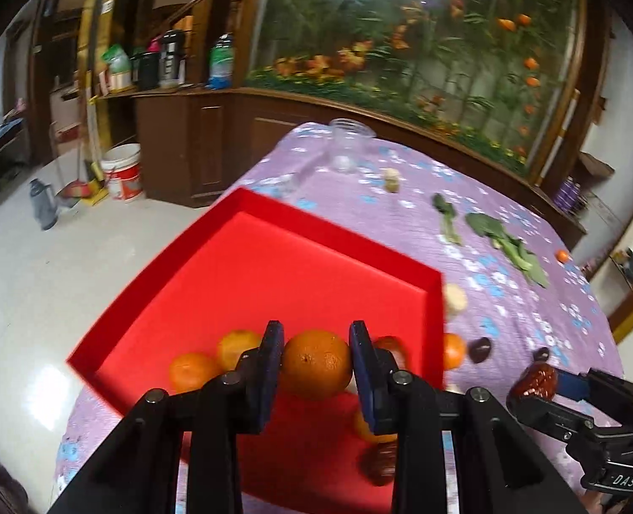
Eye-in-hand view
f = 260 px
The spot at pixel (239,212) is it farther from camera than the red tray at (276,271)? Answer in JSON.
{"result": true}
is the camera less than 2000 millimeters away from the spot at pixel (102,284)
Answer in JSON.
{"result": true}
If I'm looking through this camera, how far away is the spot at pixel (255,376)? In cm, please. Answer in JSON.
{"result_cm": 8.1}
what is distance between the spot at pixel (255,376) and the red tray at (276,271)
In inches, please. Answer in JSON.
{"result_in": 6.2}
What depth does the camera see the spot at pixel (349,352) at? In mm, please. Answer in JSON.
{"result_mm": 112}
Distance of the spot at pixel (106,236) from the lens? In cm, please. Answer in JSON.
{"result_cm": 117.0}
